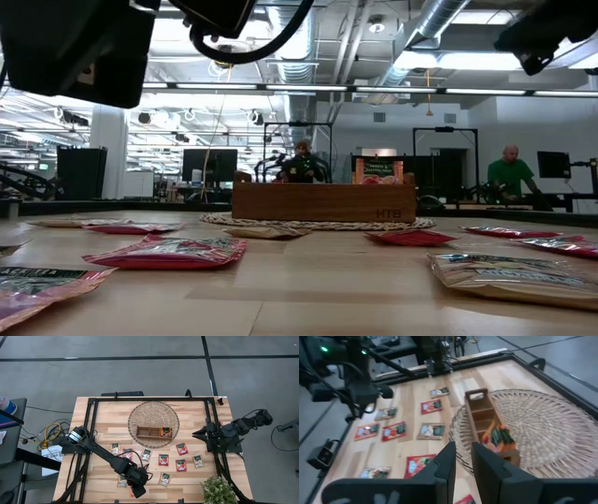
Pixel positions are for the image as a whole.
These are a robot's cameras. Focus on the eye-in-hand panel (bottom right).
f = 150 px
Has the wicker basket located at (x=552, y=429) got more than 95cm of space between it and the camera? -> no
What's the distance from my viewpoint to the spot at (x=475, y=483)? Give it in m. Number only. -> 0.320
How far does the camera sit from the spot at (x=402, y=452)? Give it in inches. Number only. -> 16.4
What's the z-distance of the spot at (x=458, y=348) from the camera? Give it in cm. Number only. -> 156.3
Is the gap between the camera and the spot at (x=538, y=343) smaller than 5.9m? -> yes
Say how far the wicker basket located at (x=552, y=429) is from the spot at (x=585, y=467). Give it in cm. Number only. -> 10.9
